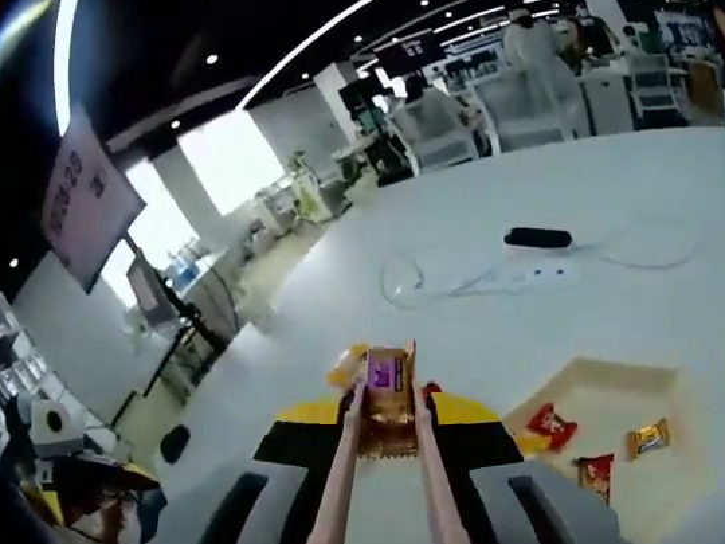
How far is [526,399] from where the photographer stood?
20.9cm

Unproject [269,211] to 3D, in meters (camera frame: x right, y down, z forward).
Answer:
(-1.510, -0.954, 4.343)

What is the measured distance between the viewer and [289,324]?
2.004 ft

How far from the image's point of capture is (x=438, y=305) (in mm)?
420

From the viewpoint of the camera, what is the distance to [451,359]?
33.0cm

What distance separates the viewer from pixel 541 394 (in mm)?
209

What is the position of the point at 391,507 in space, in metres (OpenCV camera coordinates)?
(0.022, 0.237, 0.213)

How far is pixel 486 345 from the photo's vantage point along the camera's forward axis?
12.44 inches

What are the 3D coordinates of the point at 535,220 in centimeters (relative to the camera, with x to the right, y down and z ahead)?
(31.3, -9.2, 44.6)

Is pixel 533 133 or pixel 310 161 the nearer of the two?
pixel 533 133

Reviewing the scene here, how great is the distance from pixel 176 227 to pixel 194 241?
37.9 cm

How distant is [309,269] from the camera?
802mm

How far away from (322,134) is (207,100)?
2.861m

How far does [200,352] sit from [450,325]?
295.1 centimetres

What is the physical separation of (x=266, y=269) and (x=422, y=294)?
3535 mm

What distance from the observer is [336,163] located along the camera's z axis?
3.493 meters

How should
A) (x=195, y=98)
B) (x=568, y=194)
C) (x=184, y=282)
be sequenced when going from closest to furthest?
(x=568, y=194)
(x=184, y=282)
(x=195, y=98)

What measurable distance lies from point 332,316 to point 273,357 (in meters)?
0.151

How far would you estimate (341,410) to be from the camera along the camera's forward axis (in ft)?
0.293

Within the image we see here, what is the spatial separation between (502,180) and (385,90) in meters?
3.643

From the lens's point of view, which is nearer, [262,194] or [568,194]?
[568,194]

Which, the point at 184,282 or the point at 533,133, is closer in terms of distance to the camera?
the point at 533,133

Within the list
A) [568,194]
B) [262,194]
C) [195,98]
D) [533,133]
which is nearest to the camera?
[568,194]
